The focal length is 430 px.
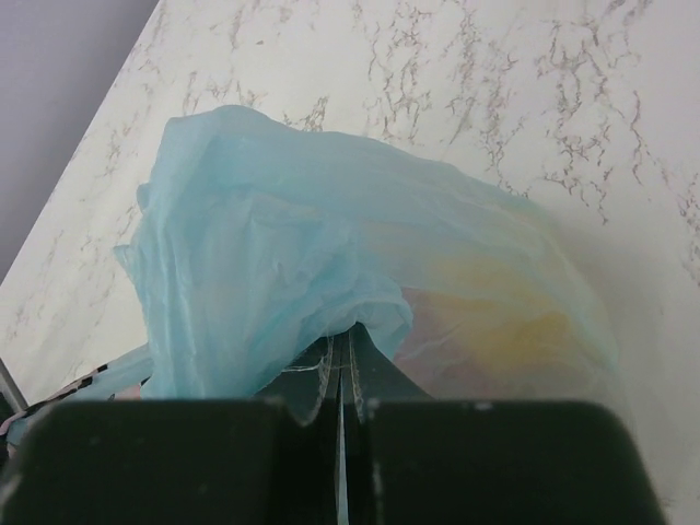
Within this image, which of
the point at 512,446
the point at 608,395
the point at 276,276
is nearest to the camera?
the point at 512,446

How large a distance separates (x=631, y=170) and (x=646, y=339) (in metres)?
0.111

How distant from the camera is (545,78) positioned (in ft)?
1.068

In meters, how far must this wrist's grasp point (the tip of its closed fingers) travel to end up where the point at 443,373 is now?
0.158

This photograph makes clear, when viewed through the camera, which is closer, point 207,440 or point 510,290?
point 207,440

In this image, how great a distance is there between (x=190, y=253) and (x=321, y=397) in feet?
0.217

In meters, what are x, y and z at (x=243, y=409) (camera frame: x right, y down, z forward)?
(-0.008, 0.012, 0.034)

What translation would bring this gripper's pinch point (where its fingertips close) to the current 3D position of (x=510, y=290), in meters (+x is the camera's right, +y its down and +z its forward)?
(0.108, -0.003, 0.129)

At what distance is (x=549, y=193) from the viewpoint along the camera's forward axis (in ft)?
0.983

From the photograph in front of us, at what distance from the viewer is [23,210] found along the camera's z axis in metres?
0.696

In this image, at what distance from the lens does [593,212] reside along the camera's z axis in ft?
0.927

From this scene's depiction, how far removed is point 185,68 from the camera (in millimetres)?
579

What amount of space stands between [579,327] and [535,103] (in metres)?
0.172

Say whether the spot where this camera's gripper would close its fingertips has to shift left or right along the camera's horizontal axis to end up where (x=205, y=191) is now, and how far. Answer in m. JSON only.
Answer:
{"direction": "left", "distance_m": 0.042}

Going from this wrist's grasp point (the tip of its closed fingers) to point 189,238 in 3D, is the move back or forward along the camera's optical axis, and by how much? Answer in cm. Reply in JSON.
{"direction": "back", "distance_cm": 2.5}

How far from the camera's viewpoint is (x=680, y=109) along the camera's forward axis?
0.274 m

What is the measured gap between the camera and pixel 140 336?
1.530 ft

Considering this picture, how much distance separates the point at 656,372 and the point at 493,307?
0.096 m

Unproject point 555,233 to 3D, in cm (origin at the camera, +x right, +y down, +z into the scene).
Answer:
(14.1, -2.0, 29.0)

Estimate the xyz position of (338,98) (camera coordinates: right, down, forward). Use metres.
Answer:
(-0.009, -0.163, 0.423)

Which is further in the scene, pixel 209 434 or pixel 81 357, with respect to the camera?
pixel 81 357

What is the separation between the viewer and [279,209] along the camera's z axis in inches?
5.31

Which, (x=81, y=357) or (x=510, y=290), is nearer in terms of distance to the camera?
(x=510, y=290)

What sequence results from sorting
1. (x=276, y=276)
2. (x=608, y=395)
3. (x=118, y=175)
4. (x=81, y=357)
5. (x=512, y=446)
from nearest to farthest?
(x=512, y=446)
(x=276, y=276)
(x=608, y=395)
(x=81, y=357)
(x=118, y=175)

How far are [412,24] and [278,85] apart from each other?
158 mm

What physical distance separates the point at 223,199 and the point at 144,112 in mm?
560

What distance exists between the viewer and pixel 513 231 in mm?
291
